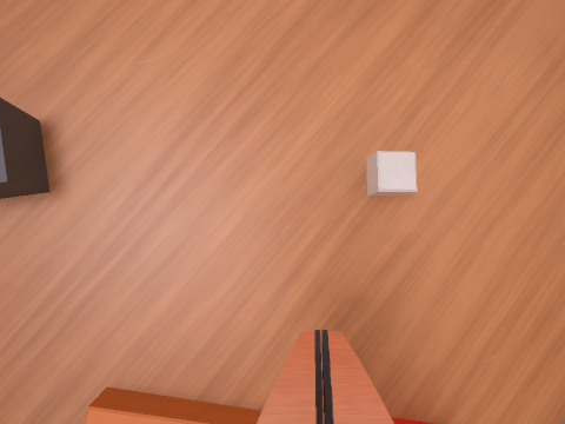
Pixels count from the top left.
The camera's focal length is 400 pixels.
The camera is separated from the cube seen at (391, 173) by 256 millimetres.
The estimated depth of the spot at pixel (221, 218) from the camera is 271 millimetres.
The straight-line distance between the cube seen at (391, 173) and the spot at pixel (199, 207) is 127 millimetres.
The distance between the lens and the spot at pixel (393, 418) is 268 millimetres.
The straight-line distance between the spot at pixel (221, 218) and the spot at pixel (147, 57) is 117 millimetres.
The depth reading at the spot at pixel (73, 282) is 260 millimetres.
